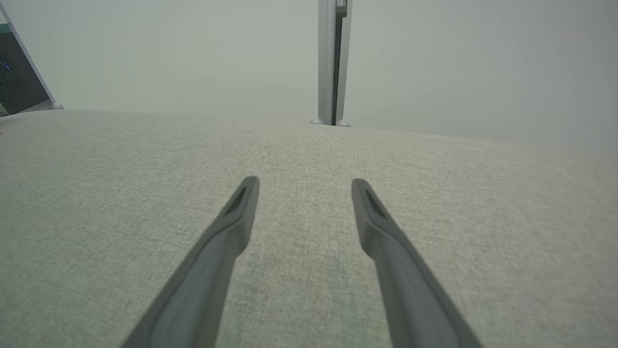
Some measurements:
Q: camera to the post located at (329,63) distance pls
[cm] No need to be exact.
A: 53
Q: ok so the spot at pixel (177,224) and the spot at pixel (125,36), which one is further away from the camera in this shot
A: spot at pixel (125,36)
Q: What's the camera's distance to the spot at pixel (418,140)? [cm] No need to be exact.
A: 27
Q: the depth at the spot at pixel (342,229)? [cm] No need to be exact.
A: 15
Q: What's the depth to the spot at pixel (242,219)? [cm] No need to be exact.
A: 8
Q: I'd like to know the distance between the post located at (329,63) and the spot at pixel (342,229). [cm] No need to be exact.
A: 47
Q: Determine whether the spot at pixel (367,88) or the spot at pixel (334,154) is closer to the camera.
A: spot at pixel (334,154)
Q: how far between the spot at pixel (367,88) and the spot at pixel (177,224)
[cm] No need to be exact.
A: 49
